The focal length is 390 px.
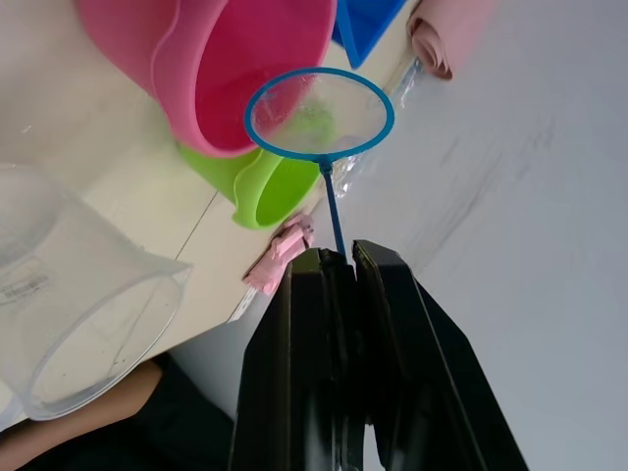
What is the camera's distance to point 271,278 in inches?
28.23

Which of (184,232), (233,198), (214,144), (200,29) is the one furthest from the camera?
(184,232)

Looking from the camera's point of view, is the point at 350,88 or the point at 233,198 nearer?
the point at 350,88

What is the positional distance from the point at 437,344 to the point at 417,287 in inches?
0.46

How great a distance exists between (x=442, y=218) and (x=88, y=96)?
651 mm

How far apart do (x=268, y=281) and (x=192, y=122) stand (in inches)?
21.83

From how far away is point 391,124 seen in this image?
192 mm

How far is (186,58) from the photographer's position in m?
0.15

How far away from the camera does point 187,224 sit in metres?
0.43

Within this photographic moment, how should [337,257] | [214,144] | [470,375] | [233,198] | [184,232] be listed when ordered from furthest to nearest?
[184,232] → [233,198] → [214,144] → [337,257] → [470,375]

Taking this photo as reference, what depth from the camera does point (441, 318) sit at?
6.6 cm

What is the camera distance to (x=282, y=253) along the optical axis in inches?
27.99

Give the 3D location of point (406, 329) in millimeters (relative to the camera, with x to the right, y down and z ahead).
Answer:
(15, 16, 62)

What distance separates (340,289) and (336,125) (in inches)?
5.46

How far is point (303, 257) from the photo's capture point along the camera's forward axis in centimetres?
8.2

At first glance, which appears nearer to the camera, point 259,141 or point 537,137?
point 259,141

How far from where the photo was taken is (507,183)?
71.1cm

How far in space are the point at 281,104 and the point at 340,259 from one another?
14.0cm

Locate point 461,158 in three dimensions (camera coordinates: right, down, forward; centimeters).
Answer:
(28.4, -14.3, 73.7)

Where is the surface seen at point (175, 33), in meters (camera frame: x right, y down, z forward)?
(-0.055, -0.079, 0.152)

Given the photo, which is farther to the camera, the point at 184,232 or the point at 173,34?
the point at 184,232

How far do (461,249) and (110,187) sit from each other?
62.9 centimetres

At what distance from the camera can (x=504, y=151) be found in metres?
0.71
